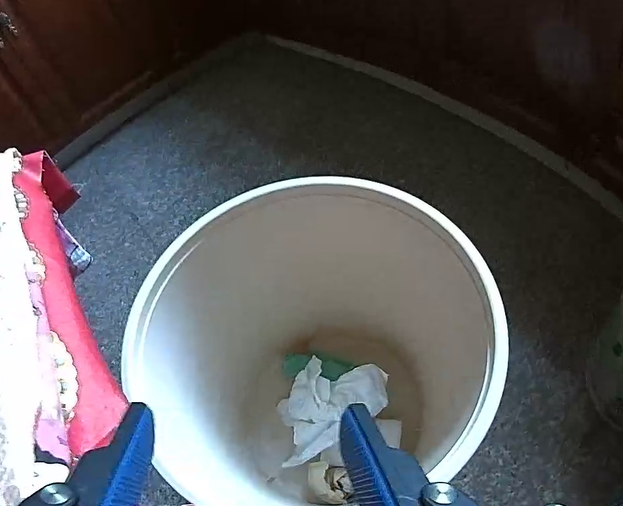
Which has the larger depth value, point (525, 488) or point (342, 274)? point (525, 488)
Estimate depth: point (88, 404). No need to be exact. Don't use digits. one hundred ninety-one millimetres
Which of point (305, 49) or point (43, 174) is the shorter distance from the camera? point (43, 174)
Not the pixel distance, the real one: how far is point (305, 49) from point (101, 119)? No need to be exact. Don't use digits. seven hundred seventy-three millimetres
Tell me how far it is between point (43, 174) and point (88, 404). No need to be exact. Don't use digits. three hundred fifty-four millimetres
Not the pixel distance, the real one: how far is point (342, 274) from point (100, 157)? No need to be exact. Don't use digits. one thousand two hundred two millimetres
